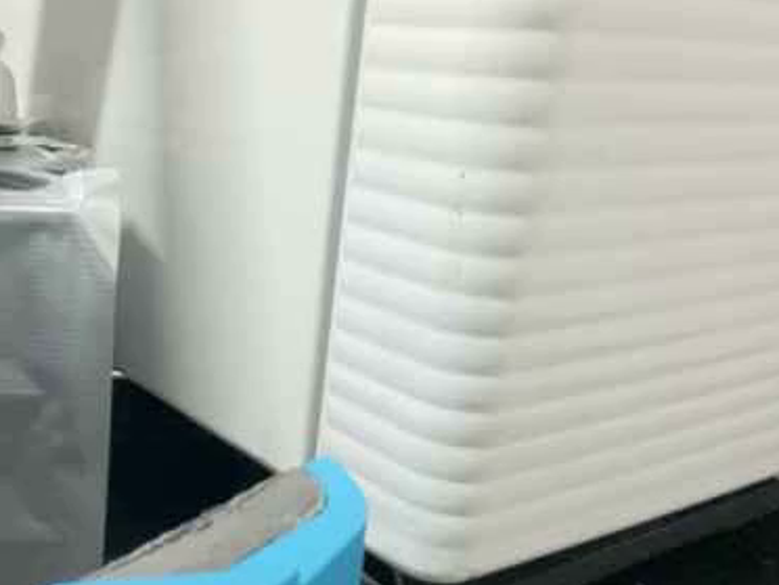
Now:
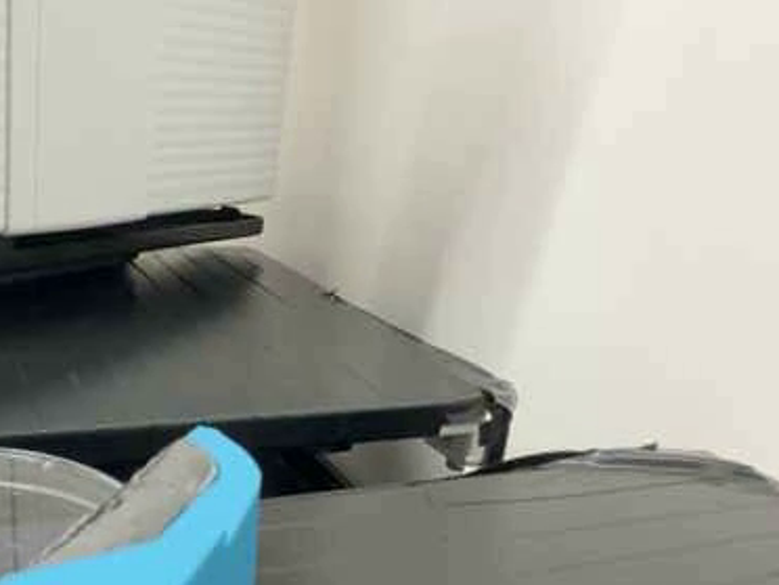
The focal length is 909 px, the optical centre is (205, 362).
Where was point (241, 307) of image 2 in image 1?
out of view
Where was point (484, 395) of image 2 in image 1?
out of view
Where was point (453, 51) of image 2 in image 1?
out of view
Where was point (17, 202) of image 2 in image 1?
out of view
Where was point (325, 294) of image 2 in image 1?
out of view
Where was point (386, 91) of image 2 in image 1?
out of view
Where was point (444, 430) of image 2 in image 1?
out of view
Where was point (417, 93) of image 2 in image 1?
out of view
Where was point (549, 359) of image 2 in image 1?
out of view
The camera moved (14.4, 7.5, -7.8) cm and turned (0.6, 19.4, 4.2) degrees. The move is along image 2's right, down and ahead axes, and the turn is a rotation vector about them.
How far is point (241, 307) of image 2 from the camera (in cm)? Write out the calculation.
Match in image 1: out of view, so can't triangulate
Estimated depth ≈ 41.8 cm
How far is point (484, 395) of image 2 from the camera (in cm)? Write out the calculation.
Match in image 1: out of view, so can't triangulate
Estimated depth ≈ 32.2 cm
